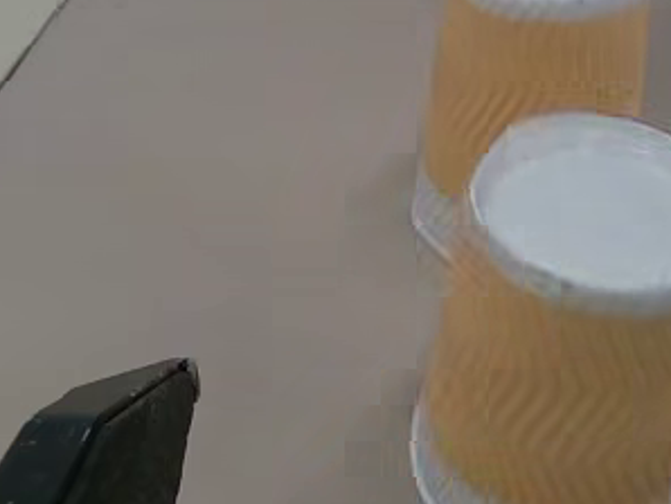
| which farther the spot at pixel [507, 304] or the spot at pixel [352, 176] | the spot at pixel [352, 176] |
| the spot at pixel [30, 309] distance from lens | 26.1cm |
| the spot at pixel [417, 320] camera range | 24.8cm |
| depth of the spot at pixel [516, 491] | 18.4cm |
| depth to the spot at pixel [557, 255] | 14.9cm |
| camera range to the spot at pixel [654, 390] | 16.2cm |
| the spot at pixel [352, 176] to the spot at pixel [516, 491] straight line | 13.9cm |
